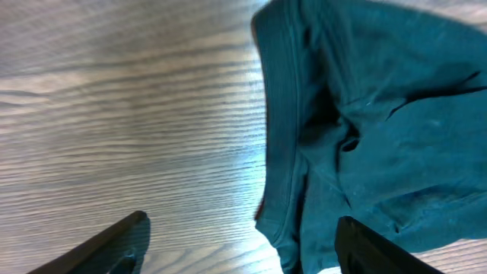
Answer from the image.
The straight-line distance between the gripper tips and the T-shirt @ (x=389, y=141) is 11.2 centimeters.
